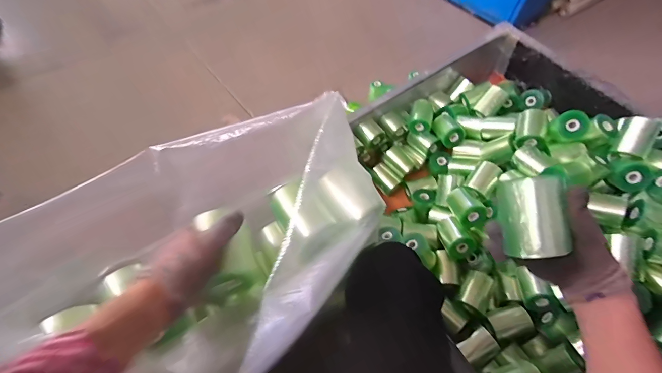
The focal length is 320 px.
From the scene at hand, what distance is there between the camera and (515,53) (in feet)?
3.341

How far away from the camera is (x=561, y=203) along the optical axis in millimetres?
336

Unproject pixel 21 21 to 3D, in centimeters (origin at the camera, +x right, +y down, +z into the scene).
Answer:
(-149.7, -79.7, 155.7)

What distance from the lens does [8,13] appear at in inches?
61.07

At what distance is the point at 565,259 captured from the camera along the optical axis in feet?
1.172

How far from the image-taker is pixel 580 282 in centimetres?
35.7

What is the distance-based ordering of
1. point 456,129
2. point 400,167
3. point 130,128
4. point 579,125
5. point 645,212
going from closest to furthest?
point 645,212, point 579,125, point 456,129, point 400,167, point 130,128

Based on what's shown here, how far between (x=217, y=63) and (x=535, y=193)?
4.713ft

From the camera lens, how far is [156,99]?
1347mm

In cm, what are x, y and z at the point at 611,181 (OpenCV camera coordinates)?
(63.6, -1.2, 72.9)

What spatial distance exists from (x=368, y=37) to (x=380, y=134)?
0.724m

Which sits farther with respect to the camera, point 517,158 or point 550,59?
point 550,59

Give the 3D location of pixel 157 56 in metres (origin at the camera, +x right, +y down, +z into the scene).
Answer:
(-0.765, -0.574, 1.422)

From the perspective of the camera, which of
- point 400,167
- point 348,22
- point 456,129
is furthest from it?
point 348,22

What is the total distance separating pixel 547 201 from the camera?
340 mm

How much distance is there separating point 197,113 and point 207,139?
3.274 feet

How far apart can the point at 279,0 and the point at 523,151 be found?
1.238 m

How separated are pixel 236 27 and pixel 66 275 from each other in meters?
1.394

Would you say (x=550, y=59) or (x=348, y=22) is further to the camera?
(x=348, y=22)

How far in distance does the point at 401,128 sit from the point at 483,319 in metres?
0.546

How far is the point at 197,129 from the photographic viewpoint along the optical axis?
122.1 cm

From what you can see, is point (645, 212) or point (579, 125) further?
point (579, 125)

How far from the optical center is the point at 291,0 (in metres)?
1.458
